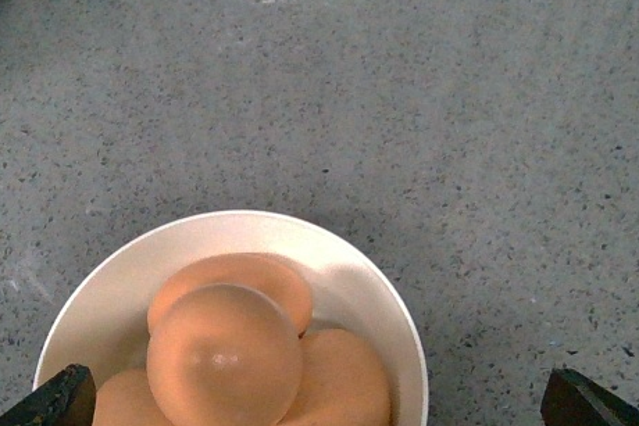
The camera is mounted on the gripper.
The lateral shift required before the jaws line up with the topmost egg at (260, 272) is 0.4 in to the left.
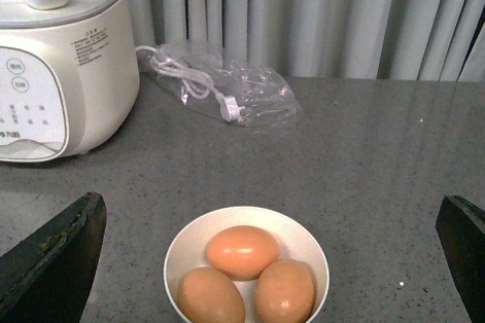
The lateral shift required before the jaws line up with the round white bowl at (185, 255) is 1.7 in to the left.
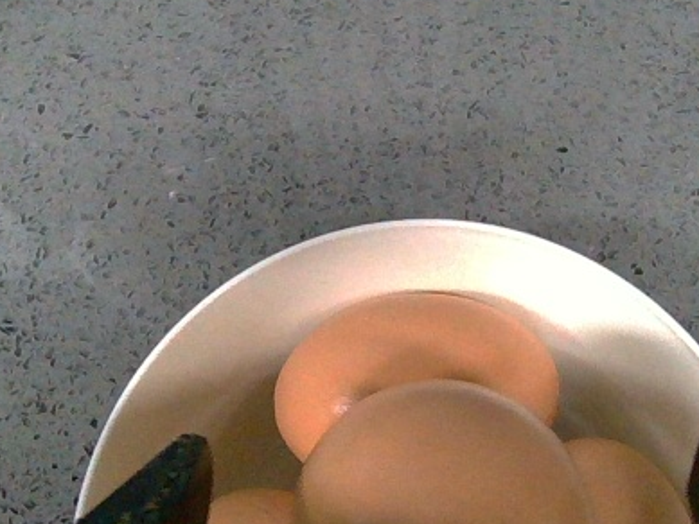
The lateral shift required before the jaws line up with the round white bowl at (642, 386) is 1.6 in to the right.
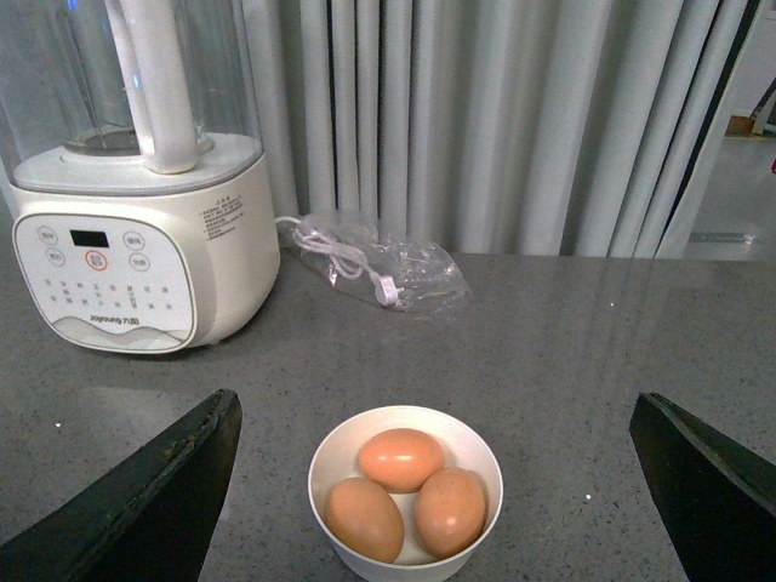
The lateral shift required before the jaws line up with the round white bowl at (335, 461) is 1.7 in to the left.
